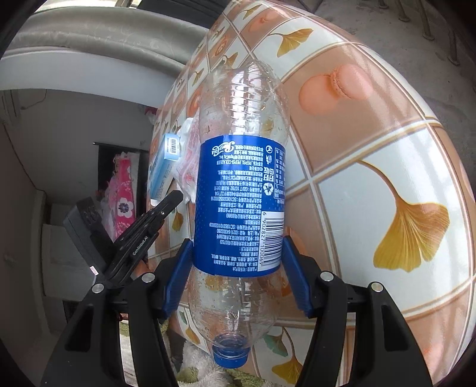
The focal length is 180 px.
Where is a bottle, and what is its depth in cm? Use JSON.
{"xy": [243, 118], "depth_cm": 10.9}
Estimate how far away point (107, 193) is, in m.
2.23
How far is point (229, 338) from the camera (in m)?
0.09
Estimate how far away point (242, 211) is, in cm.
9.8
